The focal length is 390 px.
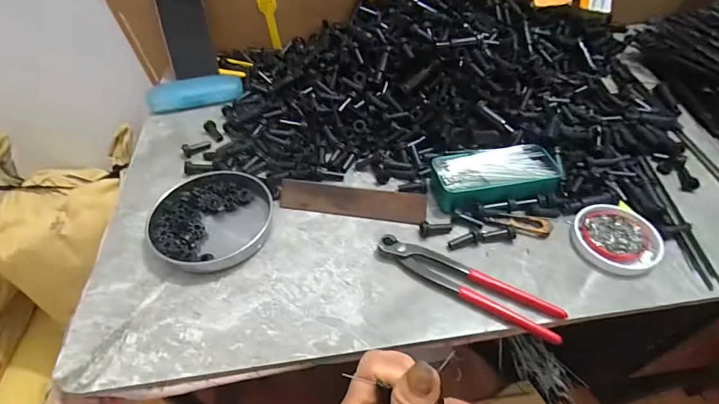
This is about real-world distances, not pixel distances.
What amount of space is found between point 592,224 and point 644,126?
0.846 feet

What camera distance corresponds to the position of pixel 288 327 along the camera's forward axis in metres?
0.40

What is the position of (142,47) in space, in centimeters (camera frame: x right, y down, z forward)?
(-42.4, -30.3, 76.6)

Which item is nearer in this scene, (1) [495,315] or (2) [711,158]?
(1) [495,315]

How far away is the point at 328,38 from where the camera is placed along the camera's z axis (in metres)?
0.70

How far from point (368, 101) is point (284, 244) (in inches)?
10.11

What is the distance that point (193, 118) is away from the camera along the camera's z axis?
651mm

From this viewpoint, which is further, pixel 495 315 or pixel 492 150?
pixel 492 150

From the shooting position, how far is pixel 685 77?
0.69m

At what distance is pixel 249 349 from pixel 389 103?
1.247 ft

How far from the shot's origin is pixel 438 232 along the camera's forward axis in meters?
0.47

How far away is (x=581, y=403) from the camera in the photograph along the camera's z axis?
1068 mm

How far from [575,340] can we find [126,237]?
1121mm

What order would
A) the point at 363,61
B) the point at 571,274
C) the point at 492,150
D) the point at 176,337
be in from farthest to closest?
1. the point at 363,61
2. the point at 492,150
3. the point at 571,274
4. the point at 176,337

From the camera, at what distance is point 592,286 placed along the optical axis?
424 mm

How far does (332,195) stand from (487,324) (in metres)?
0.23

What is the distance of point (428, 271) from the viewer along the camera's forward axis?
1.407 ft

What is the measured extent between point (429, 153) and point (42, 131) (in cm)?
140.7

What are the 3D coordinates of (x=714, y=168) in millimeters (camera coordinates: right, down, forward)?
(503, -47, 556)

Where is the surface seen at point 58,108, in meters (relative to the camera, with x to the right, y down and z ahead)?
(-1.045, -0.327, 1.363)

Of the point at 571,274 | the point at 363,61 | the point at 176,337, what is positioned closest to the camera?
the point at 176,337

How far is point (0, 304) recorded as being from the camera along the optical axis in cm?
95.4

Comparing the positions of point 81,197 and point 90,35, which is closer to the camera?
point 81,197
